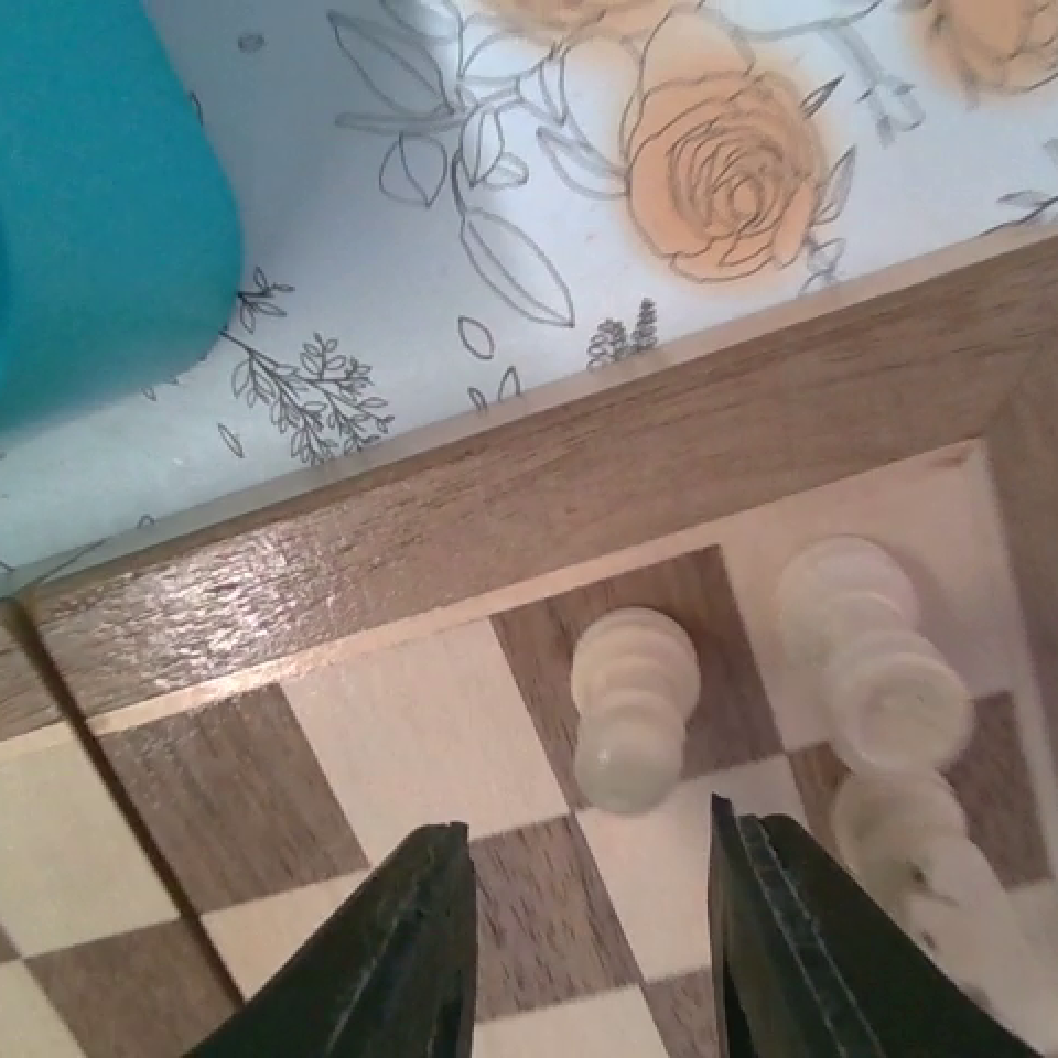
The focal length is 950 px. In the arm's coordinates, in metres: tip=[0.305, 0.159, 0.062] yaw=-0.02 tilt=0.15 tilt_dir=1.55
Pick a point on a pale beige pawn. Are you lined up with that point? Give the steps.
Pale beige pawn: at (638, 660)
Spot straight below the gripper: (612, 850)
Error right in the picture ~ 0.003 m
Error up in the picture ~ 0.015 m
Picture right, in the arm's axes = (cos(yaw), sin(yaw)) = (cos(-0.02), sin(-0.02)) = (1.000, -0.020)
Picture up, in the arm's axes = (-sin(yaw), cos(yaw)) = (0.020, 1.000)
Move = error right * picture right + error up * picture up = 0.003 * (1.000, -0.020) + 0.015 * (0.020, 1.000) = (0.003, 0.015) m
Goal = tip + move = (0.305, 0.159) + (0.003, 0.015) = (0.308, 0.174) m
Distance to move = sqrt(0.003**2 + 0.015**2) = 0.015 m
Lined up (within 0.02 m)? 0.015 < 0.02, so yes
